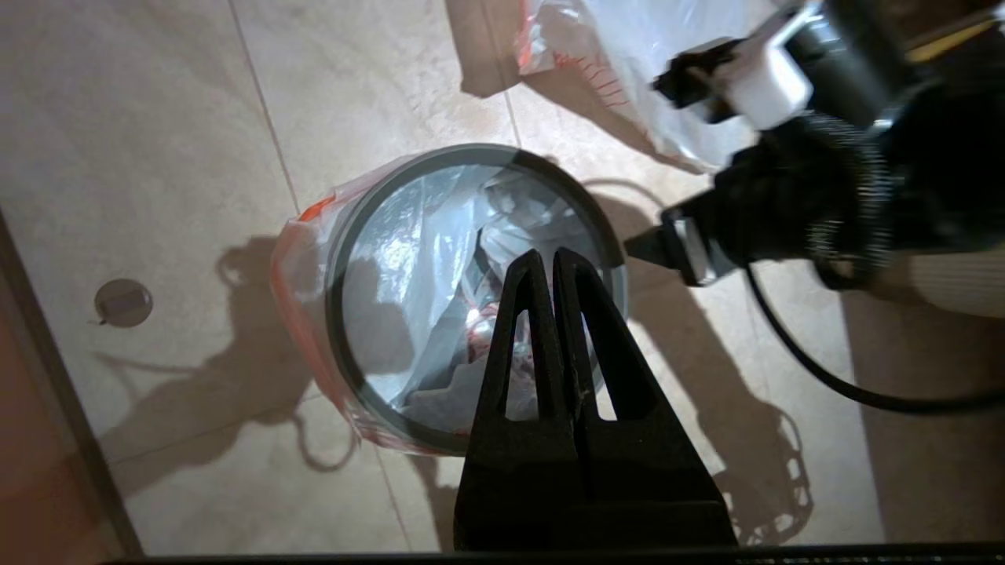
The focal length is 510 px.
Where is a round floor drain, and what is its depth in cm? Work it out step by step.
Location: (123, 302)
Edges: (124, 278), (124, 327)
Size in the image = 327 − 278 = 49 px
Physical size ≈ 6.0 cm
Distance = focal length × physical size / size in the image = 510 × 6.0 / 49 = 62.4 cm
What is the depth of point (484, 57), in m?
0.699
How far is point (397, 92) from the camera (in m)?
0.678
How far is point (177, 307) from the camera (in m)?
0.632
